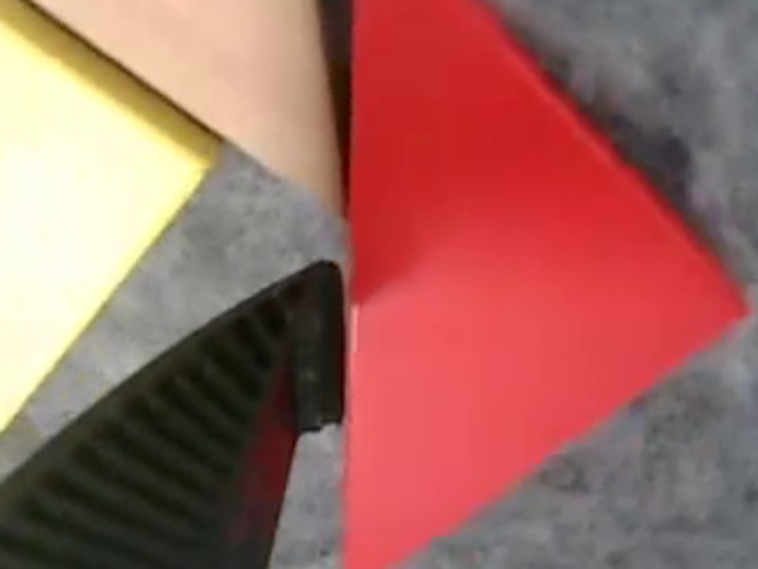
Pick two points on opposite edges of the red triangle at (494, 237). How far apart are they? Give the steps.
True span: about 4.4 cm
Edge pixels: (351, 237), (701, 239)
Apparent span = sqrt((701 - 351)^2 + (239 - 237)^2) = 350 px
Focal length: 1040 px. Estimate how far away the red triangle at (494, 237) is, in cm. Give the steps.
Distance from the camera = focal length * true span / apparent span = 1040 * 4.4 / 350 = 13.1 cm
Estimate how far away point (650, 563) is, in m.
0.15
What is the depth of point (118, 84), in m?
0.13
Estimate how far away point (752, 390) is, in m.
0.14
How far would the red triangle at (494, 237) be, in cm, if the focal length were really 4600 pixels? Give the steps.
Distance from the camera = focal length * true span / apparent span = 4600 * 4.4 / 350 = 57.8 cm
